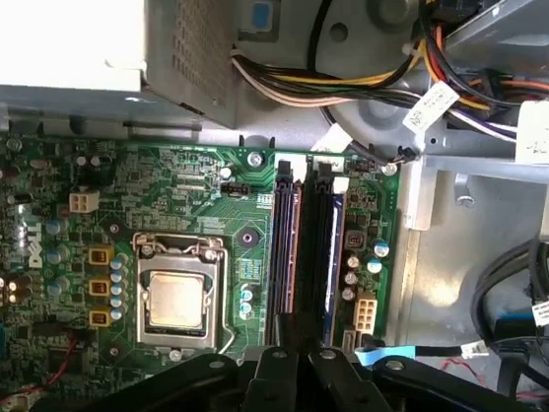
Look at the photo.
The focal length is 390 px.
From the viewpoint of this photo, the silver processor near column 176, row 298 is 215 mm away.
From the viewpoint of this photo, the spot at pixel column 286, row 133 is 216 mm away.
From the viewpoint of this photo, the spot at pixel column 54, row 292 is 212 mm away.
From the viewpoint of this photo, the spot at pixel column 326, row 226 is 198 mm away.
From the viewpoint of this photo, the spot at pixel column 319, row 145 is 214 mm away.
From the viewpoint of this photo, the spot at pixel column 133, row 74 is 66 mm away.
